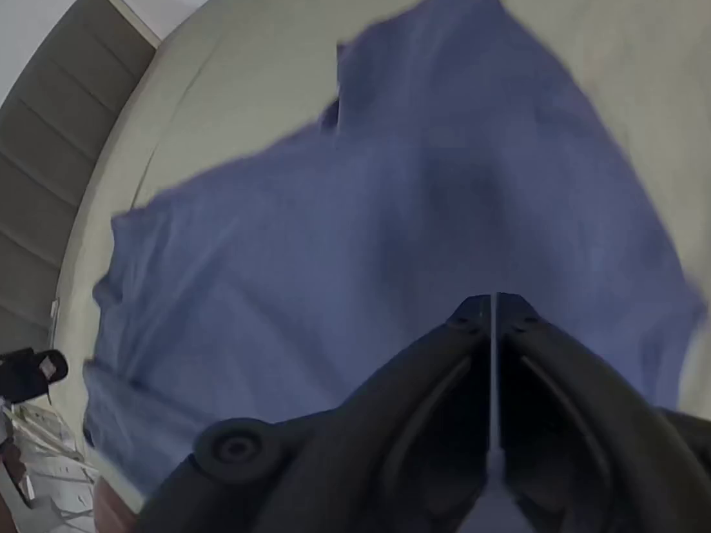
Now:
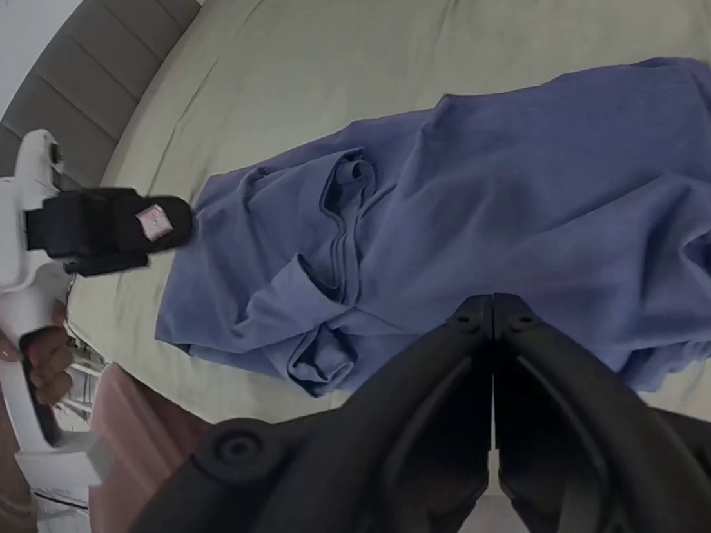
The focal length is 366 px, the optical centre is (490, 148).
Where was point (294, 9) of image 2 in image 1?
[226, 98]
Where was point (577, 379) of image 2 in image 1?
on the gripper
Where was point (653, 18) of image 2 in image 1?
[663, 207]
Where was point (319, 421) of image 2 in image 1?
on the gripper
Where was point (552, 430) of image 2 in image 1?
on the gripper
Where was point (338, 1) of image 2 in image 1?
[267, 101]
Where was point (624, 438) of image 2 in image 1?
on the gripper
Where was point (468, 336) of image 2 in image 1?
on the gripper
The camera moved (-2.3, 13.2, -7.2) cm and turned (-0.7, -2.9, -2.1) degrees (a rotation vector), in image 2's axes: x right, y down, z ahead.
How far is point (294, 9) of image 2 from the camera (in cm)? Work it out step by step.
In image 1: (226, 98)
Lens distortion: too large to triangulate
Depth ≈ 49.1 cm
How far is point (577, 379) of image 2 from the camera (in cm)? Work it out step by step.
In image 1: it moves with the camera, so can't triangulate
Depth ≈ 6.4 cm
